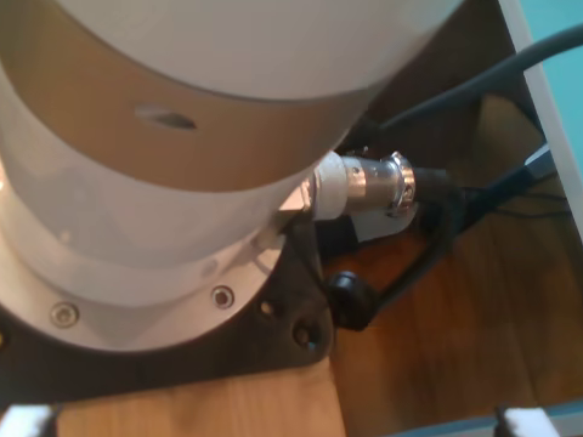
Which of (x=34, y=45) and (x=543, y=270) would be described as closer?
(x=34, y=45)

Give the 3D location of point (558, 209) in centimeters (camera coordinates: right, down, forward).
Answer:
(47.2, -1.6, 131.9)

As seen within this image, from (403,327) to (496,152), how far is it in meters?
0.41

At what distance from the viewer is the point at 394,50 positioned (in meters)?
0.10

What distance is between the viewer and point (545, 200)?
1.32 meters

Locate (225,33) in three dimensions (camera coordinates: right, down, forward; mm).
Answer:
(-8, -24, 95)

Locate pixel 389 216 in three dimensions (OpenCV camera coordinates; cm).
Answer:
(3.6, -0.1, 26.9)

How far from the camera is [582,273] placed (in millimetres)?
1293

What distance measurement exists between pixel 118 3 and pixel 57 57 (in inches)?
0.91

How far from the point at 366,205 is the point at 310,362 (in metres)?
0.06

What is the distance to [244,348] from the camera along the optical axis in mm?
273

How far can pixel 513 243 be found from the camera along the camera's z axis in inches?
49.56

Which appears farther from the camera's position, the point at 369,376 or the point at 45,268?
the point at 369,376

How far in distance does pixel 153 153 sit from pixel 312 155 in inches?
1.08

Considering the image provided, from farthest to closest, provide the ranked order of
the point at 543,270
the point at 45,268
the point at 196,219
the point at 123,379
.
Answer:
the point at 543,270 → the point at 123,379 → the point at 45,268 → the point at 196,219

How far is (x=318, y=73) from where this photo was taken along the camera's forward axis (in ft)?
0.34

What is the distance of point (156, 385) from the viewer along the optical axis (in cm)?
24.6

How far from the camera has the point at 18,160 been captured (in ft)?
0.52

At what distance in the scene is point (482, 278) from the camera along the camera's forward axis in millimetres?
1209

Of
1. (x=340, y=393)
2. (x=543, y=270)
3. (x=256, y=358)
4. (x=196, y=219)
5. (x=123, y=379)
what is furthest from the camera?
(x=543, y=270)

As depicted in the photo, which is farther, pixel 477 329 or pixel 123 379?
pixel 477 329

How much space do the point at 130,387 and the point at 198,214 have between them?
4.86 inches
